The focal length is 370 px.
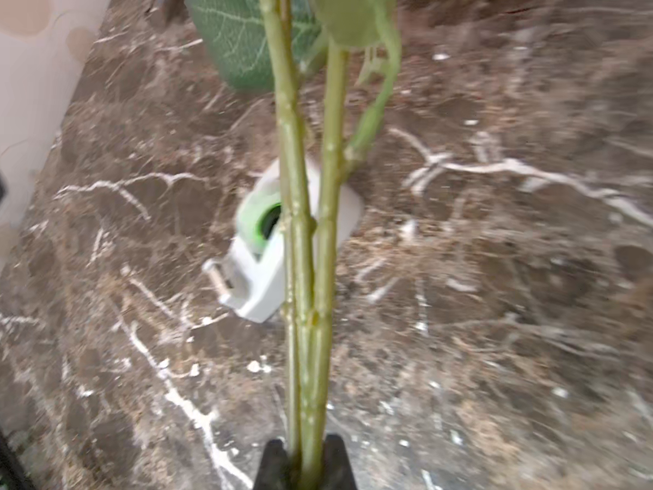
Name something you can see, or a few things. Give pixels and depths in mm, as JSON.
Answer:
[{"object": "rose stems", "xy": [310, 377], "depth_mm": 82}]

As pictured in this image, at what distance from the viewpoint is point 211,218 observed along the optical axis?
33.8 cm

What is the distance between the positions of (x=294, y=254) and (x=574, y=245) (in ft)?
0.606

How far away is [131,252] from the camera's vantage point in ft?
1.257

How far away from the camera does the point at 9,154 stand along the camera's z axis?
1.826 feet

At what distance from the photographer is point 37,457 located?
14.74 inches

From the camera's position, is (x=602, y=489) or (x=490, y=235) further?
(x=490, y=235)

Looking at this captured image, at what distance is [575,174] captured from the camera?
21.2cm

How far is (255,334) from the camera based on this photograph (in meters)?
0.283

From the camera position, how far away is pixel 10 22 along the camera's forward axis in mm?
526

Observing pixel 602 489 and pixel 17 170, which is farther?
pixel 17 170

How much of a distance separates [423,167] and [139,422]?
0.313m

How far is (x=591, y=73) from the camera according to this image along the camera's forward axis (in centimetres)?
22.2

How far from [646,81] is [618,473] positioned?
7.31 inches

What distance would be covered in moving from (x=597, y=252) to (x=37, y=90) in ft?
2.479

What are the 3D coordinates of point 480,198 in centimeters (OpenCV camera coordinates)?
(9.4, -2.6, 23.2)

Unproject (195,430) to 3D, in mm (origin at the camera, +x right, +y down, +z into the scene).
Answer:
(-106, 139, 286)

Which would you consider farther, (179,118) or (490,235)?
(179,118)
